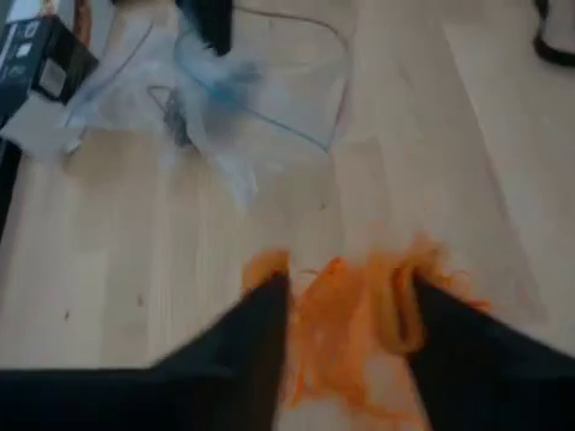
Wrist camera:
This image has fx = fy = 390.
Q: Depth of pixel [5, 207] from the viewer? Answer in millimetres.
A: about 418 millimetres
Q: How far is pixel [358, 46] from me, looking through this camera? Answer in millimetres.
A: about 392 millimetres
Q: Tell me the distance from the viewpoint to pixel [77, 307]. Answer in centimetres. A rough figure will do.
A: about 35 centimetres
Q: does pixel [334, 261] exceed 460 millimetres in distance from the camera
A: no
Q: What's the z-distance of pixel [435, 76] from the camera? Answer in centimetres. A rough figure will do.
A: about 35 centimetres
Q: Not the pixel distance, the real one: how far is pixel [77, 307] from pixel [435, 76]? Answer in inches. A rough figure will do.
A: about 15 inches
